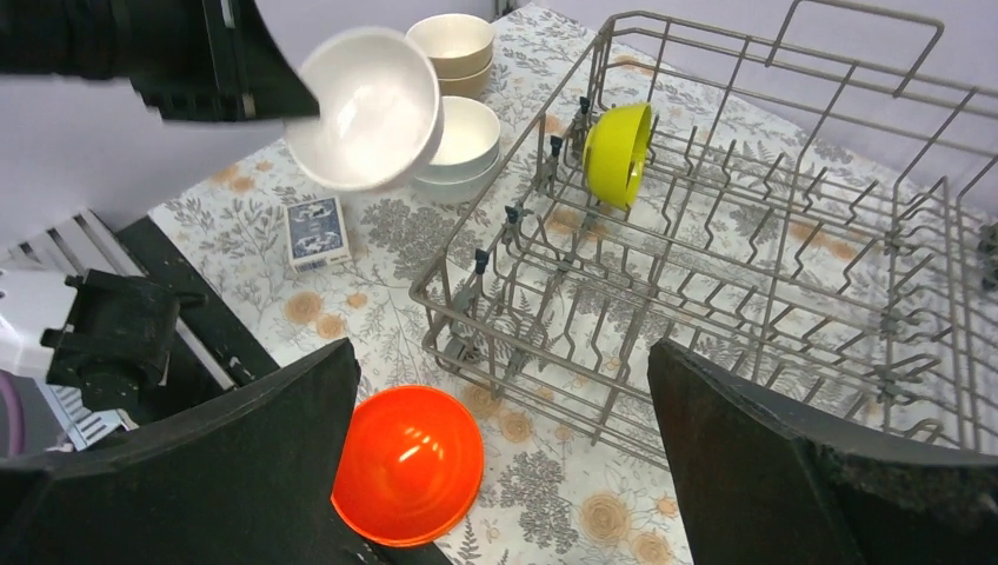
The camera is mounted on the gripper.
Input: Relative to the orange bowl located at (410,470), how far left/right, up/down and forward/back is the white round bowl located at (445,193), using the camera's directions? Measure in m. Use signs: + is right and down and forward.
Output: [0.007, -0.245, 0.180]
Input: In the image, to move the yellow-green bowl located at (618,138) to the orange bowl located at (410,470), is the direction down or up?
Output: down
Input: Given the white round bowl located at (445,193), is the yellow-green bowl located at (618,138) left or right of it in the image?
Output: right
